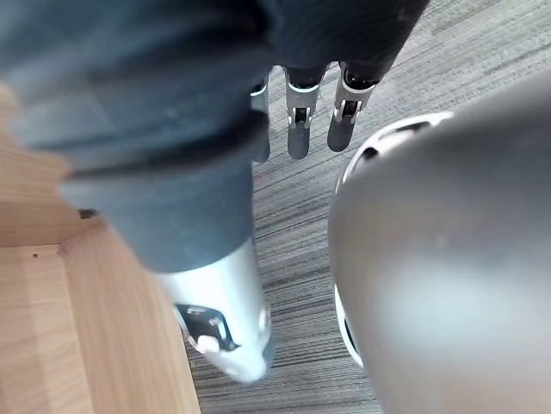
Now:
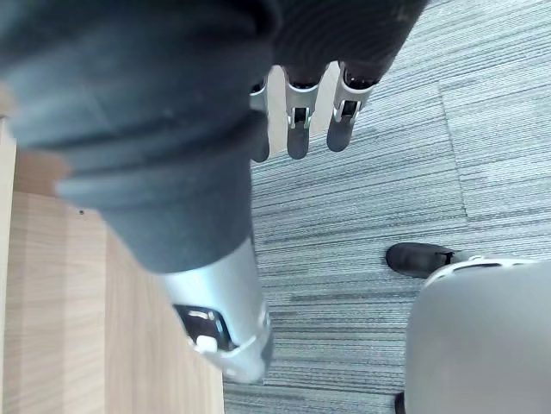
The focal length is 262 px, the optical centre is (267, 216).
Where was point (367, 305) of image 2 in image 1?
[294, 284]
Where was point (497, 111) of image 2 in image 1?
hidden
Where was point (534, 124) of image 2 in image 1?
[395, 100]
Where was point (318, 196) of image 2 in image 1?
hidden
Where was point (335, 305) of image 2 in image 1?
[269, 290]
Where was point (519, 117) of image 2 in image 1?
[383, 96]
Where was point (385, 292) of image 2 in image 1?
[305, 270]
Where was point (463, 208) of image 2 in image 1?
hidden
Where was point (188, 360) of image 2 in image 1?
[155, 366]
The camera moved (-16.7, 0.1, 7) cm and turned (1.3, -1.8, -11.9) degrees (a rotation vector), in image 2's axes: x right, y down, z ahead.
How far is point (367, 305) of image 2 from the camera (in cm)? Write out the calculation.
Same point in image 1: (294, 284)
Lens distortion: small
Corrected for the turn = (294, 284) rotated by (-1.3, 1.8, 11.9) degrees = (287, 296)
Parallax in x = 287 − 367 = -80 px
Pixels from centre = 287 − 267 = 20 px
Depth = (focal length × move right − pixels from centre × move ahead) ÷ parallax = (262 × (-16.7) − 20 × 7) ÷ (-80) = (-4375.4 − 140) ÷ (-80) = -4515.4 ÷ (-80) = 56.4 cm
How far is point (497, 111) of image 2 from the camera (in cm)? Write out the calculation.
Same point in image 1: hidden, so can't triangulate
Depth ≈ 51.2 cm
